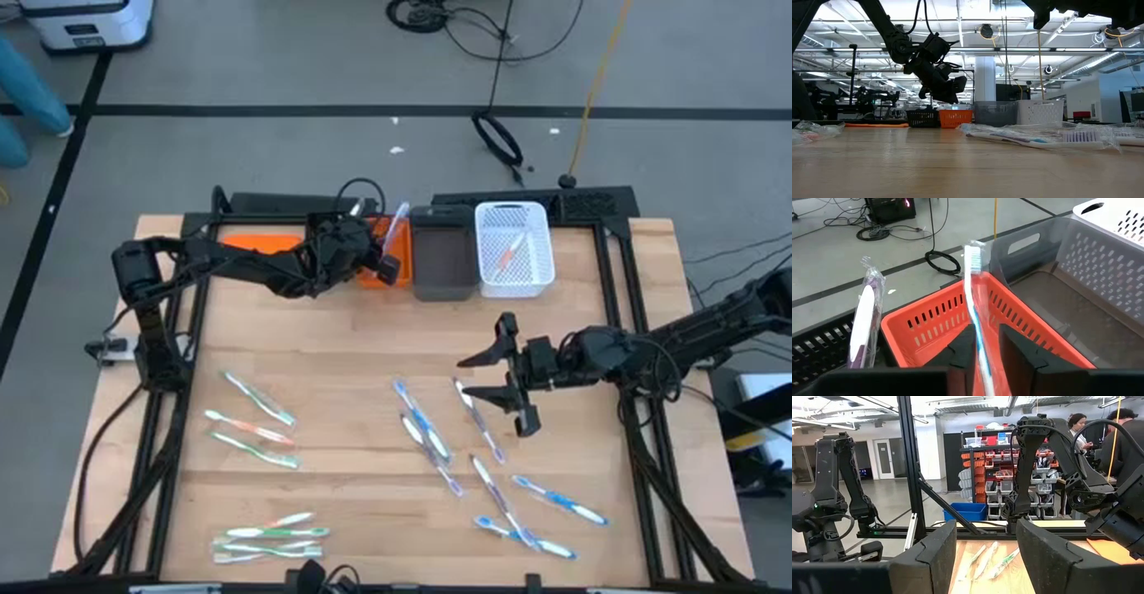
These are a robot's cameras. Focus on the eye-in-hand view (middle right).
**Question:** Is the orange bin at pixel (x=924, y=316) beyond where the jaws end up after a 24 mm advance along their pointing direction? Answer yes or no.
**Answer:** yes

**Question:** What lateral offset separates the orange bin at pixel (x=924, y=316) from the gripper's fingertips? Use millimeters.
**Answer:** left by 53

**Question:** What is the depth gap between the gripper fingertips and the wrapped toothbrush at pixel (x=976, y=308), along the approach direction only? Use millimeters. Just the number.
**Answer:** 55

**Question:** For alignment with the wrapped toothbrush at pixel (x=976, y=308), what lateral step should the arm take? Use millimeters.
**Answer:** left by 4

